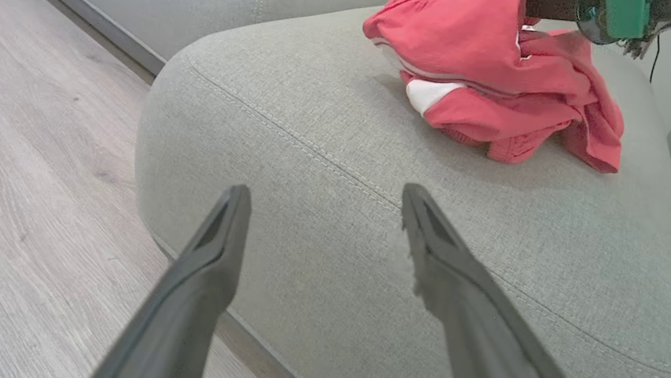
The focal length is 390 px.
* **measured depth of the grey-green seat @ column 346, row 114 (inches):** 13.1
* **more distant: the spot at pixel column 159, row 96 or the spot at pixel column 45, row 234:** spot at pixel column 45, row 234
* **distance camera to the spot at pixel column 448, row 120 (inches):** 11.6
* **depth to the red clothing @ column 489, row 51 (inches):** 10.8
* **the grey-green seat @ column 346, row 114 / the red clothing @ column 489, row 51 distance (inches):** 4.9
